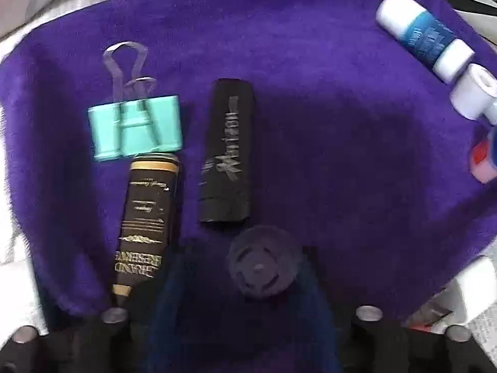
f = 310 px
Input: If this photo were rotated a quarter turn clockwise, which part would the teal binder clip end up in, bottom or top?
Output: top
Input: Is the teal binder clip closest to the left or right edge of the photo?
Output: left
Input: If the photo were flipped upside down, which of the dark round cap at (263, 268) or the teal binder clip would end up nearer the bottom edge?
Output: the teal binder clip
